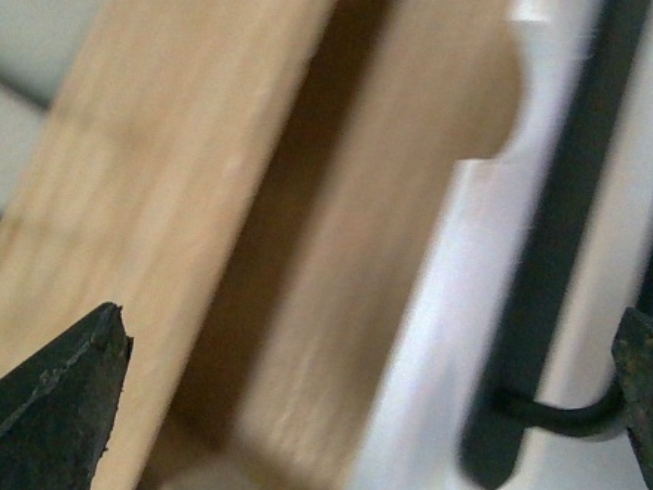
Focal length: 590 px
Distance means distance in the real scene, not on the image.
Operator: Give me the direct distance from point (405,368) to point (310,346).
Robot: Approximately 12.6cm.
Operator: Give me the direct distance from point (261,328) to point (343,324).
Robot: Approximately 4.9cm.
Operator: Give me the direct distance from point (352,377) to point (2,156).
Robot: Approximately 29.4cm.
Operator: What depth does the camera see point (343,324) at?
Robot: Looks like 25.7cm.
